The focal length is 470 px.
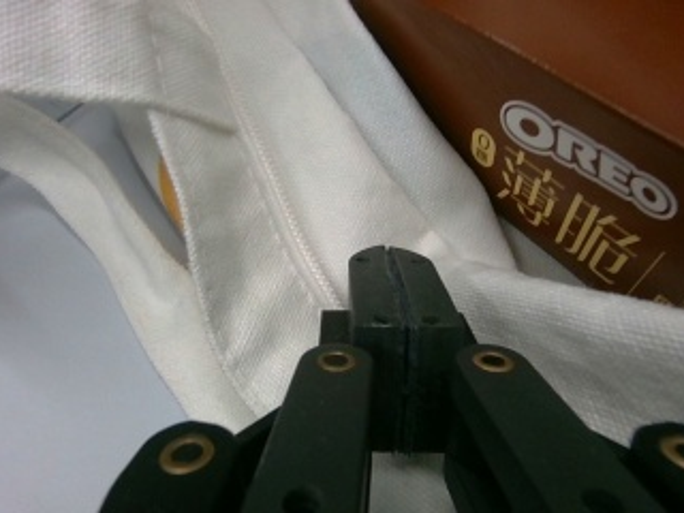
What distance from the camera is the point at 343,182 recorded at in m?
0.128

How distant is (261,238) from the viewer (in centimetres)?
13.0

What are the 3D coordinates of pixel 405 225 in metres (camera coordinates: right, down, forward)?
(0.016, -0.008, 0.117)

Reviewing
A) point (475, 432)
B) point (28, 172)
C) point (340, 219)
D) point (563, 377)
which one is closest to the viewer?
point (475, 432)

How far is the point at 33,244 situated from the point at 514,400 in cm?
15.8

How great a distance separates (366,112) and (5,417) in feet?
0.423

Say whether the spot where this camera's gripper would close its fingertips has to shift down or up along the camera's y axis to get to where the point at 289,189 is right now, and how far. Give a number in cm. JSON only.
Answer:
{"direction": "up", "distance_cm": 2.6}

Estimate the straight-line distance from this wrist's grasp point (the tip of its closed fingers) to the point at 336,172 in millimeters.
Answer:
37

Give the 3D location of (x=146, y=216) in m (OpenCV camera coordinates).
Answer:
(-0.064, -0.013, 0.153)

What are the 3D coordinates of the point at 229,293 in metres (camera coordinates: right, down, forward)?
(-0.029, 0.010, 0.119)

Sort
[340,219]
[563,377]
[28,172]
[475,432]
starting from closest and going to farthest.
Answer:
[475,432] → [563,377] → [340,219] → [28,172]

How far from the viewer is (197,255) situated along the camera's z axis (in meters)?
0.117

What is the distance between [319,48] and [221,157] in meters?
0.049

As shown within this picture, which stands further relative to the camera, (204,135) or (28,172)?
(28,172)

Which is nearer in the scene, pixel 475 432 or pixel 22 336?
pixel 475 432

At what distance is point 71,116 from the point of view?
7.29 inches

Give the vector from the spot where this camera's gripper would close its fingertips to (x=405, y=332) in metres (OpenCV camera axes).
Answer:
(0.001, 0.007, -0.033)

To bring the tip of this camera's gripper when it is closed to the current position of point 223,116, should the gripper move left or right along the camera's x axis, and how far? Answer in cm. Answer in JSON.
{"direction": "left", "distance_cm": 4.3}

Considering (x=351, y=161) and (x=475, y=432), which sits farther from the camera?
(x=351, y=161)

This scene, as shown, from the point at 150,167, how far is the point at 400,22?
0.093 metres

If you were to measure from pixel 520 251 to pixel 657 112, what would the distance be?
0.041 meters

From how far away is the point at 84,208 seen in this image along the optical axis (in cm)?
15.2

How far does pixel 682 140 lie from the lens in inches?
2.99

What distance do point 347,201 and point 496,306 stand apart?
5.0 cm

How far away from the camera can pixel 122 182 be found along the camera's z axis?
16.2cm

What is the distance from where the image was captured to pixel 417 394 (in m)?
0.079

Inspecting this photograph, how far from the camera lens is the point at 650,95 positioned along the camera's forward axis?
81mm
